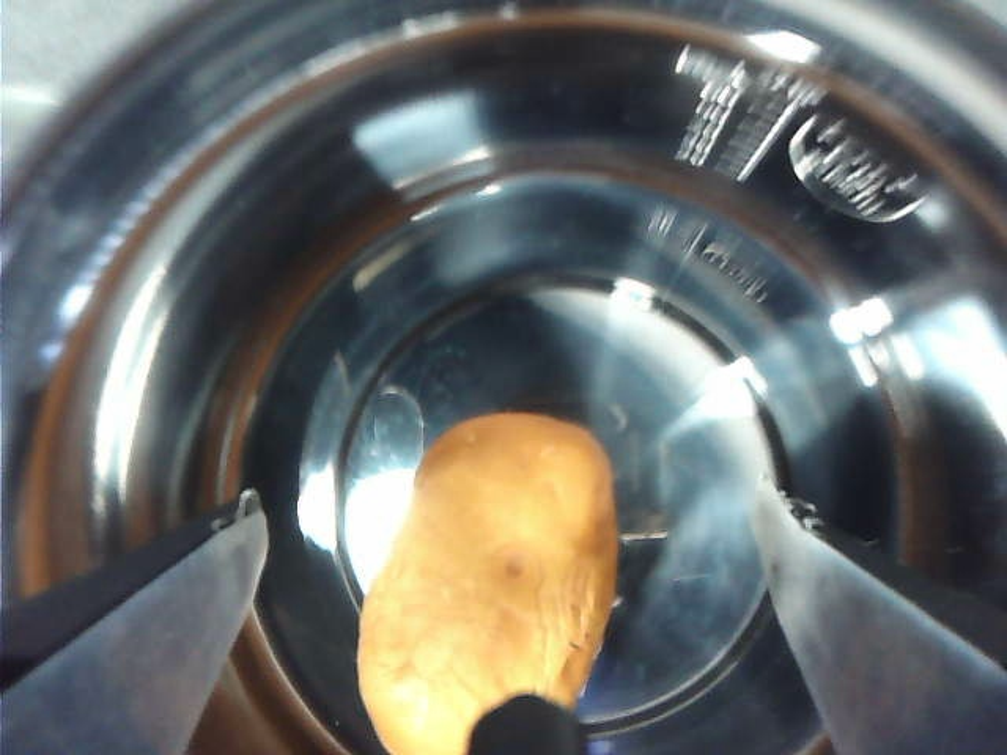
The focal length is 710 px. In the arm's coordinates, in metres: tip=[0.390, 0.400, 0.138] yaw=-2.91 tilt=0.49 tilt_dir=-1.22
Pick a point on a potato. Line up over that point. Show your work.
Potato: pixel (496, 584)
Where the gripper would land: (518, 507)
Gap right in the picture ≈ -0.005 m
Gap up in the picture ≈ -0.015 m
Picture right, in the arm's axes = (cos(yaw), sin(yaw)) = (cos(-2.91), sin(-2.91)) = (-0.973, -0.230)
Picture up, in the arm's axes = (-sin(yaw), cos(yaw)) = (0.230, -0.973)
Move = gap right × picture right + gap up × picture up = -0.005 × (-0.973, -0.230) + (-0.015) × (0.230, -0.973) = (0.001, 0.016) m
Target = tip + move = (0.390, 0.400) + (0.001, 0.016) = (0.391, 0.416) m
Distance to move = √(0.001² + 0.016²) = 0.016 m
Lined up already (within 0.02 m)? 0.016 < 0.02, so yes
